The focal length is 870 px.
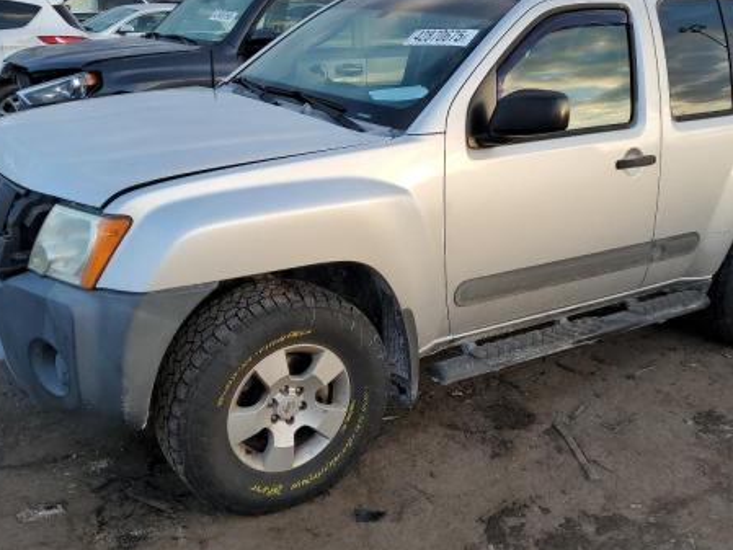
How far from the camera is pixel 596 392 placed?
13.8ft

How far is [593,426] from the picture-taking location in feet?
12.8

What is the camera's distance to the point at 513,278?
358 centimetres

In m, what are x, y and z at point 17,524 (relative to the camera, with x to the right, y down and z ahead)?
(-1.22, 0.87, 3.11)

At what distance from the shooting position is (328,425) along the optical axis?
3192 mm

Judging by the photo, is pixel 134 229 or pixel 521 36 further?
pixel 521 36

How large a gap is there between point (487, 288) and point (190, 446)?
1.34 meters

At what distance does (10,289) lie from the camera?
9.55ft

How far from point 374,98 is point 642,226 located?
1.39 metres

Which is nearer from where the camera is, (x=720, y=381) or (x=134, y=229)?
(x=134, y=229)

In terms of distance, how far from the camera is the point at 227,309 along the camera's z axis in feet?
9.52

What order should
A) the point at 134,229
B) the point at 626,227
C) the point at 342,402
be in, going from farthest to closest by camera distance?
the point at 626,227 → the point at 342,402 → the point at 134,229

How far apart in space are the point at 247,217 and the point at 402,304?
762 mm

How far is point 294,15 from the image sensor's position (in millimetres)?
7692

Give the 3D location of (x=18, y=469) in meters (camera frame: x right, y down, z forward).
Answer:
(-1.34, 0.75, 3.44)

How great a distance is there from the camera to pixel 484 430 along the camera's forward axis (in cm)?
383

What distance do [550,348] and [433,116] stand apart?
115cm

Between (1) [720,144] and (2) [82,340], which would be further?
(1) [720,144]

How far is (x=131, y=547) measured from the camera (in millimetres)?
3001

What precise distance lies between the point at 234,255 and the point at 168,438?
0.66 m

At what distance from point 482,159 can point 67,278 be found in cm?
155

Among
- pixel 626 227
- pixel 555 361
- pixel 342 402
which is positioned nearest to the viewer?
pixel 342 402

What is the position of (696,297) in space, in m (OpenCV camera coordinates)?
(1.66, 0.12, 4.36)
